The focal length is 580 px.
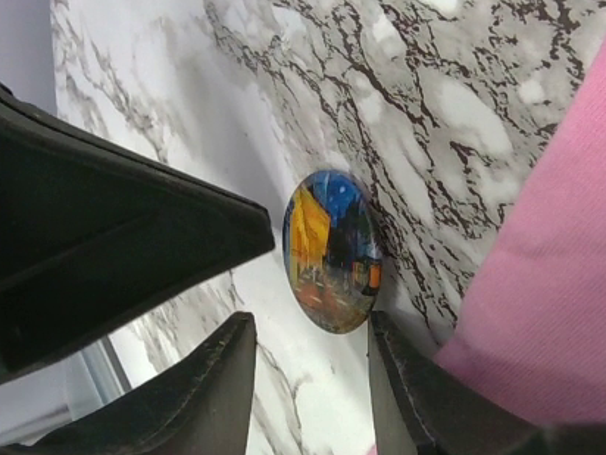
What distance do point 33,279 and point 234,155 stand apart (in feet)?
0.257

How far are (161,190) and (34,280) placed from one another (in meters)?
0.039

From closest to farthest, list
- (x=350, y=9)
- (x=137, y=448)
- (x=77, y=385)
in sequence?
(x=137, y=448) → (x=350, y=9) → (x=77, y=385)

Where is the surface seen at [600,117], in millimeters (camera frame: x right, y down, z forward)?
(47, -17, 88)

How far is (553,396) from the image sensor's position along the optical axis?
106 mm

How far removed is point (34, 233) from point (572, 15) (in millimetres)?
129

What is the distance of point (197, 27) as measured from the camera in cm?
20.5

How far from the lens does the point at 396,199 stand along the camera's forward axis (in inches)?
5.36

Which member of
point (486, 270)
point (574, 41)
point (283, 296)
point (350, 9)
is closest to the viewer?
point (574, 41)

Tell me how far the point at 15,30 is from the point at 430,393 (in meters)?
0.410

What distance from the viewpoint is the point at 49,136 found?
144mm

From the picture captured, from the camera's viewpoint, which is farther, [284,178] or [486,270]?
[284,178]

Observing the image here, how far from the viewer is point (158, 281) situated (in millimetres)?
164

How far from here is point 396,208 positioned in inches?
5.39

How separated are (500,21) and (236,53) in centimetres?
10.2

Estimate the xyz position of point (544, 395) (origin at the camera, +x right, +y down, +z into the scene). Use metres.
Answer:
(0.047, 0.032, 0.108)

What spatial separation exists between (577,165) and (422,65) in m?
0.042

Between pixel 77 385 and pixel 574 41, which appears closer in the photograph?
pixel 574 41

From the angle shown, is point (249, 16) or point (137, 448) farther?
point (249, 16)

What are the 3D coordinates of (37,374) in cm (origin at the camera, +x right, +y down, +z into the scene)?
(-30.3, 16.9, 66.9)

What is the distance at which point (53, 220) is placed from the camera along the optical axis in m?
0.149

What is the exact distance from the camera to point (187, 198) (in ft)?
0.528

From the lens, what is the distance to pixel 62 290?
15.5 cm
